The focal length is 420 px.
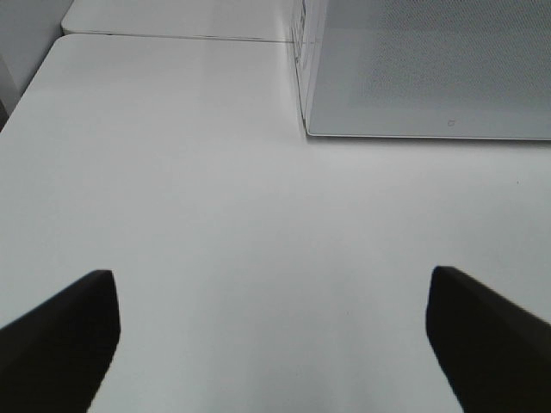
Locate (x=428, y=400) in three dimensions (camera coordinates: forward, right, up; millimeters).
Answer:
(340, 122, -169)

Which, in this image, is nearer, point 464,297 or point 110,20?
point 464,297

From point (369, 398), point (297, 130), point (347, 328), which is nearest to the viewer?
point (369, 398)

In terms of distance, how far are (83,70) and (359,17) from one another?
1.376 feet

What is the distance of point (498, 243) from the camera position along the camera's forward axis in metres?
0.445

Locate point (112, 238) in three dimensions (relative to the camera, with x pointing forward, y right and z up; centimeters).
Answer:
(42.7, -16.2, -5.1)

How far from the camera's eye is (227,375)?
13.53 inches

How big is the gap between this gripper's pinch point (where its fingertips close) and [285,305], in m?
0.278

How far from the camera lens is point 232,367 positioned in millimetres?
348

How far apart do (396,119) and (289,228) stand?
18.6 cm

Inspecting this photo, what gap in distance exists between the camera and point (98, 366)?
107mm

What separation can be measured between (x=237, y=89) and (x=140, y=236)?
0.900ft

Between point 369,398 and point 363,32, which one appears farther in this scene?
point 363,32

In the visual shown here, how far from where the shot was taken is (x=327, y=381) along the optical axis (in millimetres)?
345

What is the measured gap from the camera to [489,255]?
0.434 meters

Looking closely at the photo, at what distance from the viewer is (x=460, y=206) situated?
1.563 feet

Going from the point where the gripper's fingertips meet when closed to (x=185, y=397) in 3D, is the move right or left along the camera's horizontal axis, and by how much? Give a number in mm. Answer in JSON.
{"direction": "left", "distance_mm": 68}

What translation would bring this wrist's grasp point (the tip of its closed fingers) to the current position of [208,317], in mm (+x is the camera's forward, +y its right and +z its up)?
(255, -57, -83)

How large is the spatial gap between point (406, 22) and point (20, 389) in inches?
16.90

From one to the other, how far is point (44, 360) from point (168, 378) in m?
0.285

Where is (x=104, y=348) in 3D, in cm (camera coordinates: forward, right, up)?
(11.0, -4.4, -4.1)

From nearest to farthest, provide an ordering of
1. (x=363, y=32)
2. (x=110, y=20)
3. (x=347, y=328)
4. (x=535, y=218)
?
1. (x=347, y=328)
2. (x=363, y=32)
3. (x=535, y=218)
4. (x=110, y=20)

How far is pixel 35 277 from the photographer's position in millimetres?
394

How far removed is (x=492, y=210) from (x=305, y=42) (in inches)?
11.49

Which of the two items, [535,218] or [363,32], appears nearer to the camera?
[363,32]

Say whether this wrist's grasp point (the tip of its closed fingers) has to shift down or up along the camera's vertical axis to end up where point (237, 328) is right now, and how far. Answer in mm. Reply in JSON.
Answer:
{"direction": "down", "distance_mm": 91}

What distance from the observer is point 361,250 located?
43.3 centimetres
